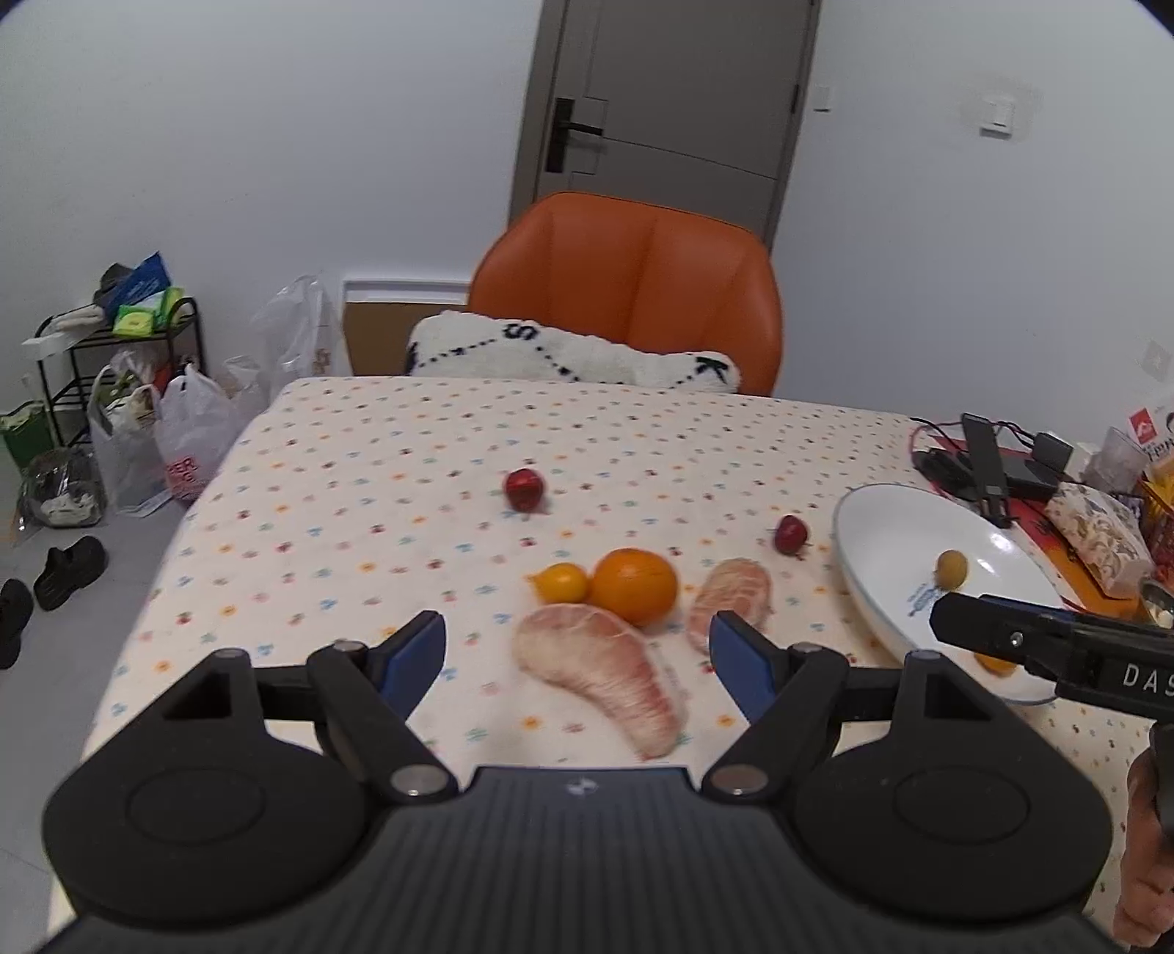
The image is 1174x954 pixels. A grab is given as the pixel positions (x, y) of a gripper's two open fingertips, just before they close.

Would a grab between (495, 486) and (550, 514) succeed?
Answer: Yes

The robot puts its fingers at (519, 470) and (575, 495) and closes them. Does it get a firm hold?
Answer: No

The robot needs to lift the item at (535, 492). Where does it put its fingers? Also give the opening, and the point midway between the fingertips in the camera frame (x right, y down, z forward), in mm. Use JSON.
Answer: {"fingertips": [[475, 496], [569, 500]], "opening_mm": 59, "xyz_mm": [-36, 5, 341]}

